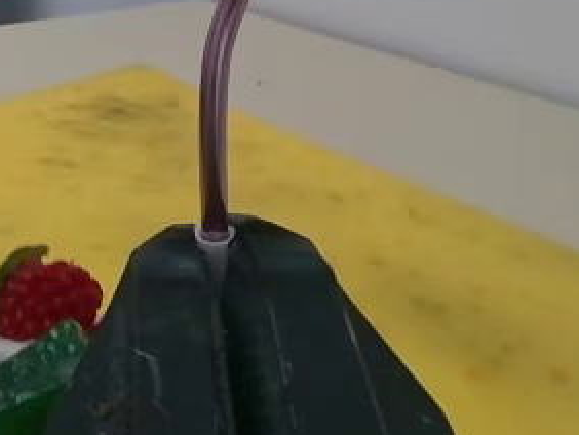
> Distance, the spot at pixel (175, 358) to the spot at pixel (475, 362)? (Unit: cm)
24.5 centimeters
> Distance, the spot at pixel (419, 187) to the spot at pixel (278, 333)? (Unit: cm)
36.6 centimeters
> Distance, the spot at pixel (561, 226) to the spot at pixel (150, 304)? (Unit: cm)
39.9 centimeters
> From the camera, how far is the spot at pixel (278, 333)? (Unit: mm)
72 millimeters
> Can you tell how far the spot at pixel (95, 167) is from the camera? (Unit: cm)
39.6 centimeters
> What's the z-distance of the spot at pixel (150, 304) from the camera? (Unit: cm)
7.4 centimeters
